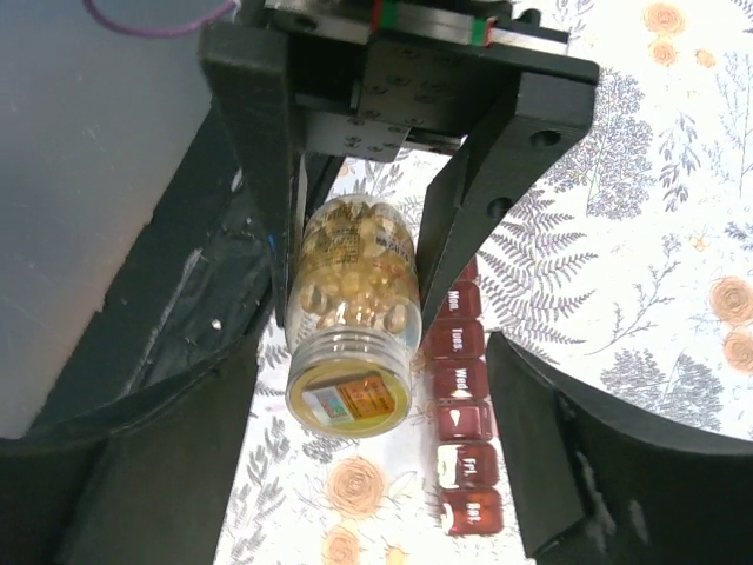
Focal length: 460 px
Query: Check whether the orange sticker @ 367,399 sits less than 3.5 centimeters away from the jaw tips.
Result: Yes.
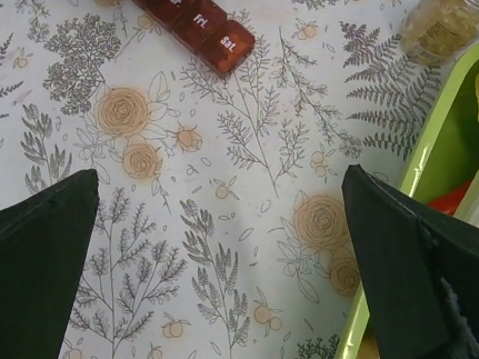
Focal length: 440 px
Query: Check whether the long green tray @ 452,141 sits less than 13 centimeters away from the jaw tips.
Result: No.
